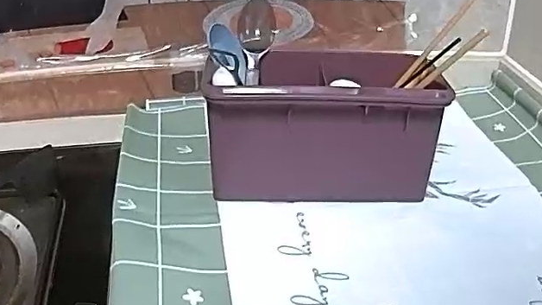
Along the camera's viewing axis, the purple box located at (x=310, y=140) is 41 cm out.
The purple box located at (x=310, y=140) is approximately 18 cm in width.
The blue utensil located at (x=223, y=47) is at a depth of 43 cm.
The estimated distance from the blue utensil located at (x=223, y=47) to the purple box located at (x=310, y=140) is 10 cm.
